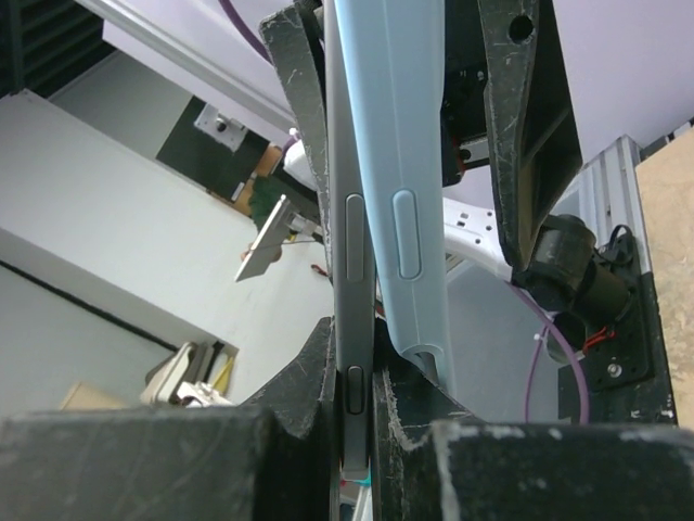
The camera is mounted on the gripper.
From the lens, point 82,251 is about 8.4 ft away.
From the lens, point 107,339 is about 8.6 ft away.
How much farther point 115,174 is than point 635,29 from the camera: 7.6 ft.
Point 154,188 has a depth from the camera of 9.7 ft.
